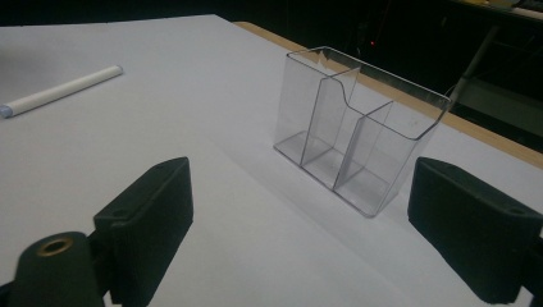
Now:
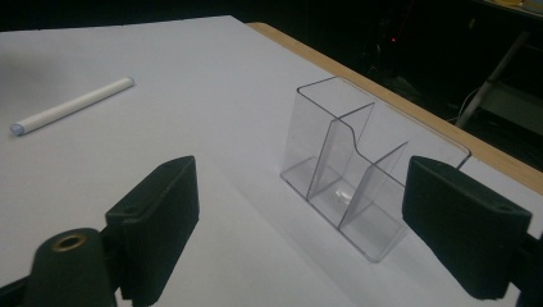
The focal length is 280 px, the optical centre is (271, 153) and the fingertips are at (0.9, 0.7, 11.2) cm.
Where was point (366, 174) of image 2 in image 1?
[358, 125]
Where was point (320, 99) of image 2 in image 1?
[311, 61]
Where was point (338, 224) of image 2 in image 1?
[332, 186]
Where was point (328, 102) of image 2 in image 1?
[318, 64]
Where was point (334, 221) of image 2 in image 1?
[329, 184]
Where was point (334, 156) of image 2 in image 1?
[324, 125]
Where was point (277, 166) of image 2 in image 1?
[269, 140]
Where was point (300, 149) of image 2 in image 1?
[290, 124]
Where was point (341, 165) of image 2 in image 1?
[331, 135]
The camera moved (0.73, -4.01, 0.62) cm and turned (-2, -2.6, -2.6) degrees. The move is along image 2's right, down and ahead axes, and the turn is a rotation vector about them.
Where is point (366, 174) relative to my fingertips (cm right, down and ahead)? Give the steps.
In image 1: (358, 125)
Lens distortion: small
Corrected for the turn = (358, 125) rotated by (2, 2.6, 2.6) degrees = (374, 119)
Shift in y = 119 - 174 = -55 px
Pixels from centre = 119 - 153 = -34 px
Depth = (focal length × move down - pixels from centre × move ahead) / shift = (280 × (-4.01) - (-34) × 0.62) / (-55) = (-1122.8 - (-21.08)) / (-55) = -1101.72 / (-55) = 20.0 cm
Right of the camera = (x - centre x) × depth / focal length = (366 - 271) × 20.0 / 280 = 6.8 cm
Down from the camera = (y - centre y) × depth / focal length = (174 - 153) × 20.0 / 280 = 1.5 cm
From the fingertips = (right, down, depth) - fingertips = (6.8, 1.5, 20.0) - (0.9, 0.7, 11.2) = (5.9, 0.8, 8.8) cm
Between the fingers? no
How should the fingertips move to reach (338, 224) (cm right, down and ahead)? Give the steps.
In image 1: (332, 186)
Lens distortion: small
Corrected for the turn = (332, 186) rotated by (2, 2.6, 2.6) degrees = (344, 179)
Shift in y = 179 - 224 = -45 px
Pixels from centre = 179 - 153 = 26 px
Depth = (focal length × move down - pixels from centre × move ahead) / shift = (280 × (-4.01) - 26 × 0.62) / (-45) = (-1122.8 - 16.12) / (-45) = -1138.92 / (-45) = 25.3 cm
Right of the camera = (x - centre x) × depth / focal length = (338 - 271) × 25.3 / 280 = 6.1 cm
Down from the camera = (y - centre y) × depth / focal length = (224 - 153) × 25.3 / 280 = 6.4 cm
From the fingertips = (right, down, depth) - fingertips = (6.1, 6.4, 25.3) - (0.9, 0.7, 11.2) = (5.2, 5.7, 14.1) cm
Between the fingers? no
